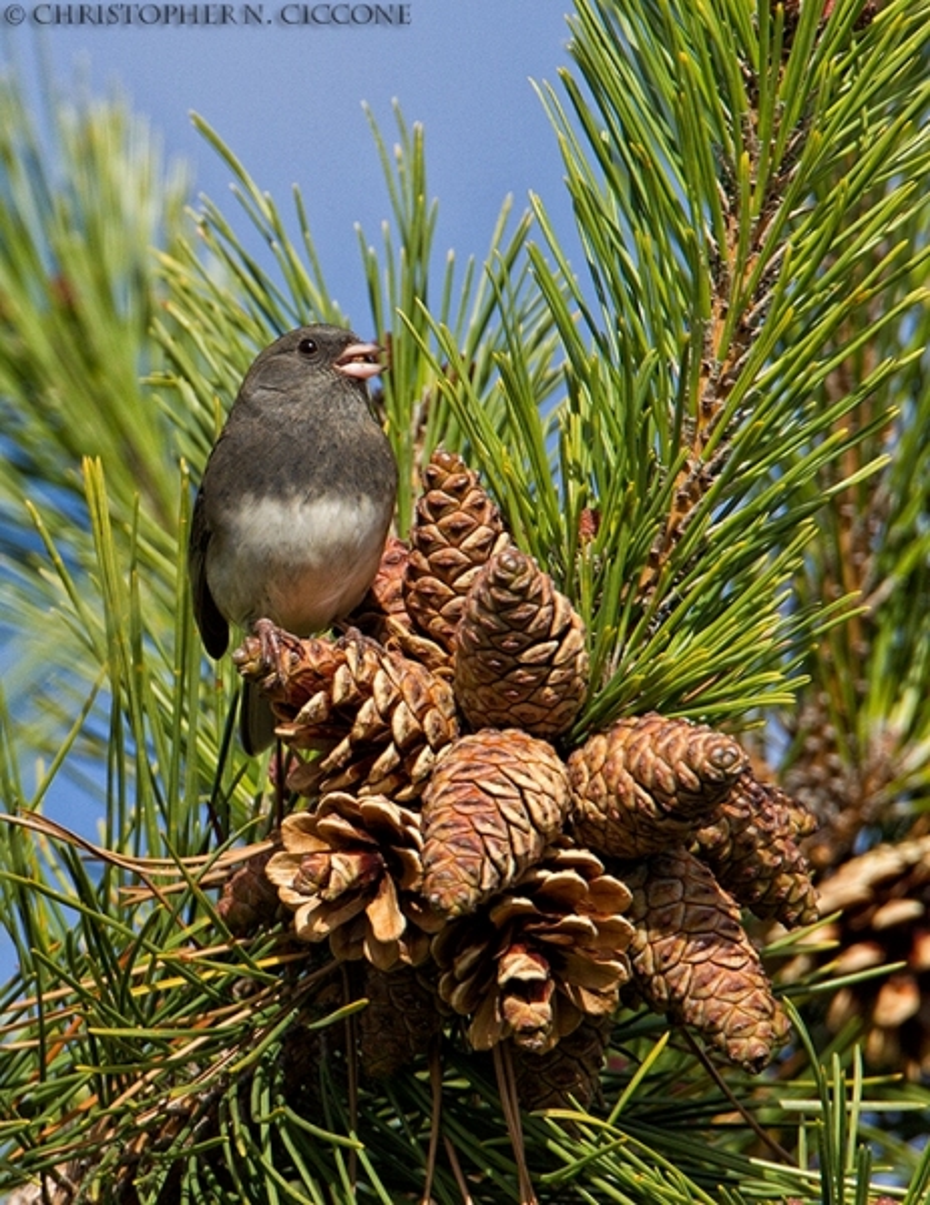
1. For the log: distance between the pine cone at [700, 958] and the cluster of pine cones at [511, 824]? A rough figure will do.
6 cm
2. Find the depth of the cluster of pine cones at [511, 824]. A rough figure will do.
62 cm
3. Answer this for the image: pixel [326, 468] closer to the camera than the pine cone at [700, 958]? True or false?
false
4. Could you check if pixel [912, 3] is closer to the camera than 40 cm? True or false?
false
